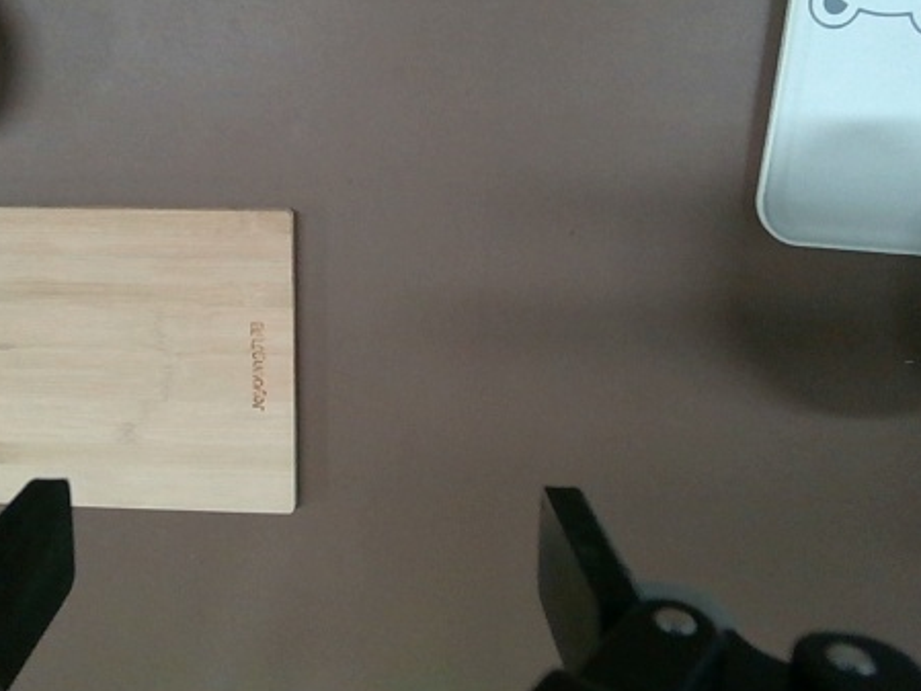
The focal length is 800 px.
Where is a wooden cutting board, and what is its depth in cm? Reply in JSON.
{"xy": [126, 339], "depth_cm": 59.9}
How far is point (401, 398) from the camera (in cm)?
61.2
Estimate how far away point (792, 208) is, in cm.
57.2
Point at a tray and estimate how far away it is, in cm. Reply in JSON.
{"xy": [887, 138], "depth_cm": 56.2}
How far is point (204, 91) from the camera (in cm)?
57.8
